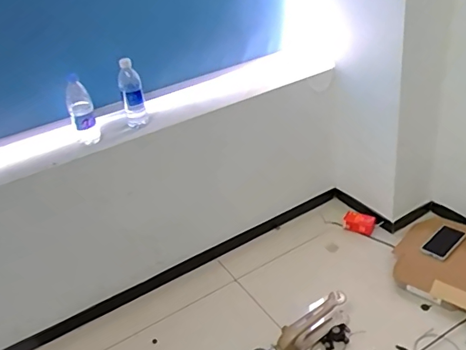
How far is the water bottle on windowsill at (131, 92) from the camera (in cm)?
129.7
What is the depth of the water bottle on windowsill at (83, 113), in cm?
123.4
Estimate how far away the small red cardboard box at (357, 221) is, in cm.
168.2
